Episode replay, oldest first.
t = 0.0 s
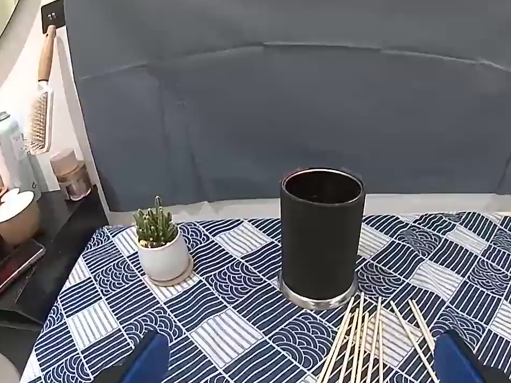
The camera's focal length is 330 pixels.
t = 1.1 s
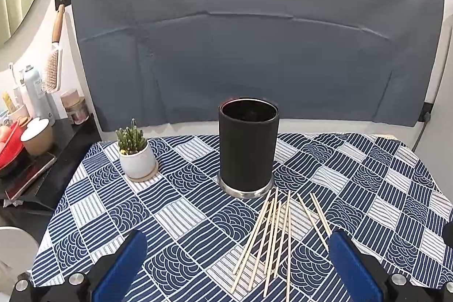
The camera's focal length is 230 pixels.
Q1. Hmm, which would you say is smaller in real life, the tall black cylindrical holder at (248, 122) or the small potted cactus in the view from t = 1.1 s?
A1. The small potted cactus

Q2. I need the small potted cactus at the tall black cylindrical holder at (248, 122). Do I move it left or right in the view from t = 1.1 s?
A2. Right

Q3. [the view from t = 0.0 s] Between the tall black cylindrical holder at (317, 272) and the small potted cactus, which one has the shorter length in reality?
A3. The small potted cactus

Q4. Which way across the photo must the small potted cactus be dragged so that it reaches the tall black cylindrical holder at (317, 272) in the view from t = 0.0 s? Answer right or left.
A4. Right

